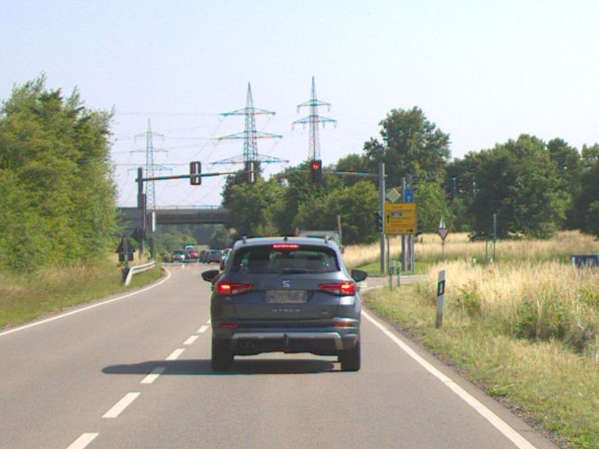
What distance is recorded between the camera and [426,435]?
21056mm

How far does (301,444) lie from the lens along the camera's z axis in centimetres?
2004

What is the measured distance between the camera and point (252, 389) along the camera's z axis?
27871 millimetres

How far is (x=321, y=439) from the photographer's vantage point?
67.5 ft

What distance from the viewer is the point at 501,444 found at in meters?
20.2

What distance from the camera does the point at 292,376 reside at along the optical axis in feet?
98.8
